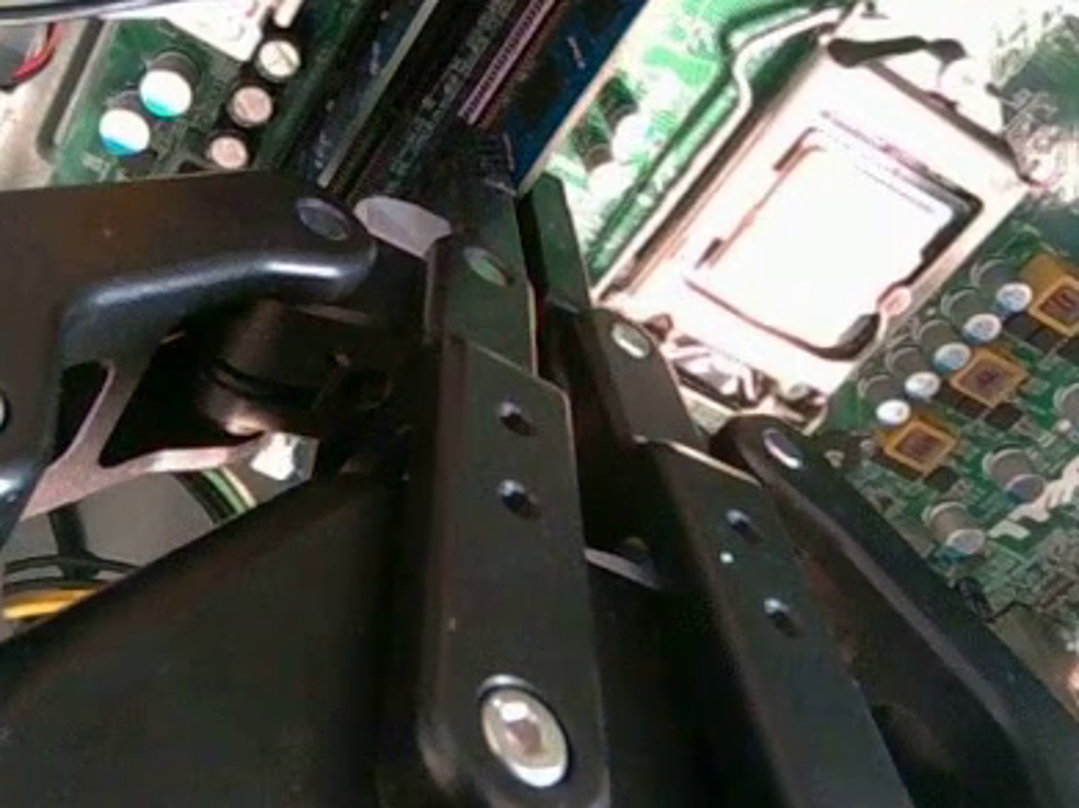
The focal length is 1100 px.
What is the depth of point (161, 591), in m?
0.074
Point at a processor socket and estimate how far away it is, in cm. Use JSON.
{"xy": [862, 191], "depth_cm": 17.8}
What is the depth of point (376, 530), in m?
0.088
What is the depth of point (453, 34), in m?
0.161
